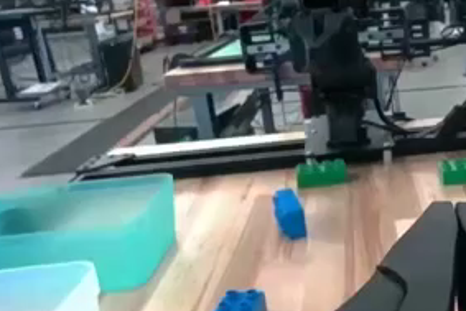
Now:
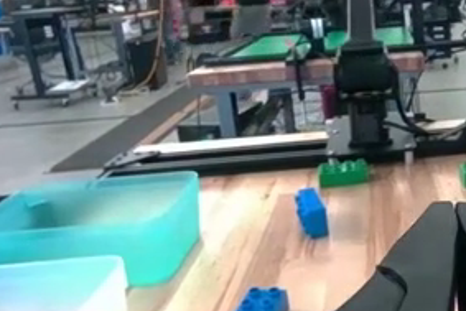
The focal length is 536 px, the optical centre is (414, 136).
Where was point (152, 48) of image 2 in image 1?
[127, 49]
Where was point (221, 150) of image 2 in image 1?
[198, 152]
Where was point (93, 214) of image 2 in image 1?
[64, 219]
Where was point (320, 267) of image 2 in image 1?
[298, 268]
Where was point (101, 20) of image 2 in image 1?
[73, 21]
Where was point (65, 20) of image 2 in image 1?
[35, 21]
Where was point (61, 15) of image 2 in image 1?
[32, 16]
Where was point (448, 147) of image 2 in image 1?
[427, 145]
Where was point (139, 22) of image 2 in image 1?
[113, 23]
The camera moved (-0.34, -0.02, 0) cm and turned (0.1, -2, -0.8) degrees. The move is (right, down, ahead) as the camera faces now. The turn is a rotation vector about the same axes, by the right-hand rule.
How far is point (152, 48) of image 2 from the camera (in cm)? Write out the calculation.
Same point in image 1: (127, 49)
Lens distortion: small
Without the rotation = (127, 49) rotated by (-0.1, 2, 0.8) degrees = (152, 48)
Shift in x = 152 − 152 = 0 px, too small to triangulate
Depth ≈ 514.2 cm
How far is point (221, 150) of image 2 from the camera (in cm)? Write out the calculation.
Same point in image 1: (198, 152)
Lens distortion: small
Without the rotation = (198, 152) rotated by (-0.1, 2, 0.8) degrees = (219, 150)
Shift in x = 219 − 221 = -2 px, too small to triangulate
Depth ≈ 80.1 cm
